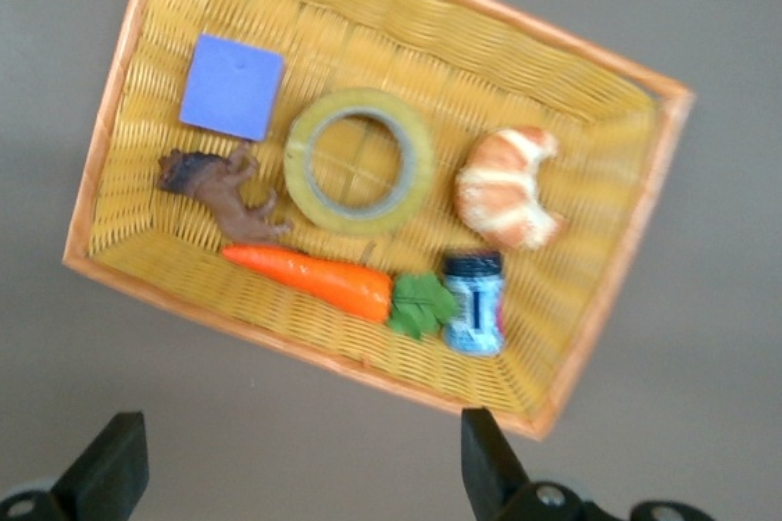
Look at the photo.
### In a straight line, is the orange carrot more than 490 mm from where the gripper's fingertips are?
no

### In this view, are the fingertips located to the left of the tape?
yes

### If the gripper moves 500 mm straight forward, do its fingertips overshoot the position level with the tape?
yes

### Up or down: which image direction moves the gripper toward the tape?
up

